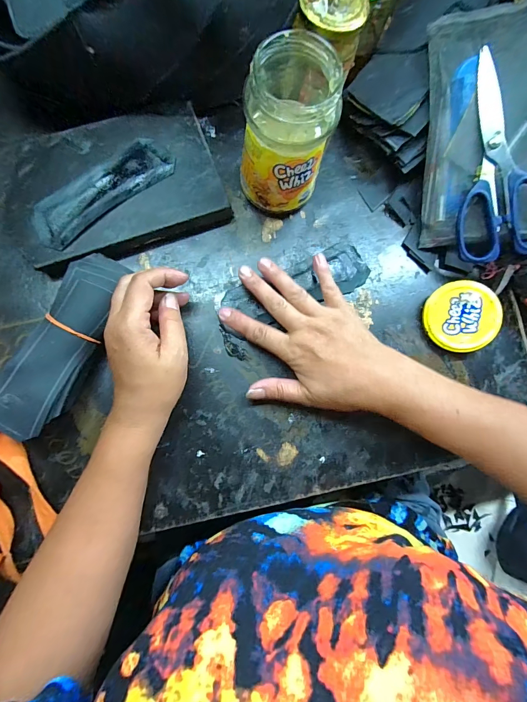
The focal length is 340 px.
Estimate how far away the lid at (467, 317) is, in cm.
35.1
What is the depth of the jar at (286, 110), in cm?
30.8
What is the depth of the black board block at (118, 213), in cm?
34.9
